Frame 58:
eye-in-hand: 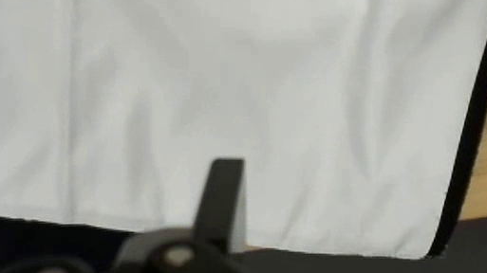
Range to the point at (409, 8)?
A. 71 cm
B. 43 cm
B.

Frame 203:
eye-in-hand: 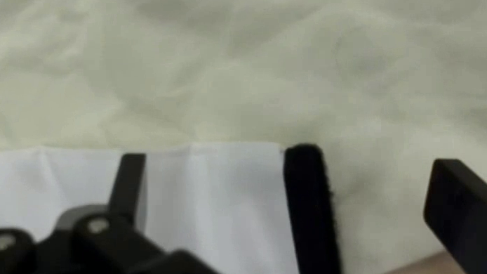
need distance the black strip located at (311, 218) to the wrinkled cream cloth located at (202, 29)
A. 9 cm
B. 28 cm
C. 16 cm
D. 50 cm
A.

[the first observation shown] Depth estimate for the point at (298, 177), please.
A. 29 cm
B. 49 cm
B.

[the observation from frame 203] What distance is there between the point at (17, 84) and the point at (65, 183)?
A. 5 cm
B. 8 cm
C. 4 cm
A.

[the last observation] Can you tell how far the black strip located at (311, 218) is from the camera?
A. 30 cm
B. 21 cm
B.

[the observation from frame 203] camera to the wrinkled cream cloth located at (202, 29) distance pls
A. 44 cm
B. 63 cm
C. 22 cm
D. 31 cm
C.

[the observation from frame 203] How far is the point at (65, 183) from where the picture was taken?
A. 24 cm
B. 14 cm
A.

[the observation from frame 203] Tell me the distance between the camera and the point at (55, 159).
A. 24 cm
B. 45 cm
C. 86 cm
A.

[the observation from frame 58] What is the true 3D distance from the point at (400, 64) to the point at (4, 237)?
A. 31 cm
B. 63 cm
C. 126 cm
A.

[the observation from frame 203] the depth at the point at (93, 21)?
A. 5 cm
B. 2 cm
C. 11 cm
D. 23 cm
D.

